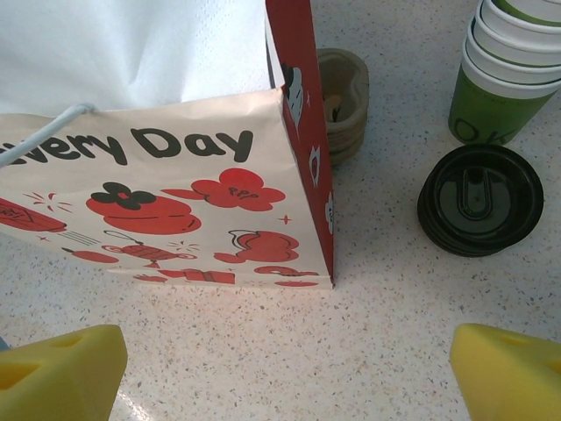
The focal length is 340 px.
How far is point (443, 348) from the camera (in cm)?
29.2
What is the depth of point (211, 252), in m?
0.23
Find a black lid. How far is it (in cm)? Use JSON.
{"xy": [479, 203], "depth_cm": 29.6}
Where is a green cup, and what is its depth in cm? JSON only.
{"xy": [492, 109], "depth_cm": 29.3}
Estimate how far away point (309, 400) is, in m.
0.29
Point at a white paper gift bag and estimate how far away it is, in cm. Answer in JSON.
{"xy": [191, 179], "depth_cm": 14.2}
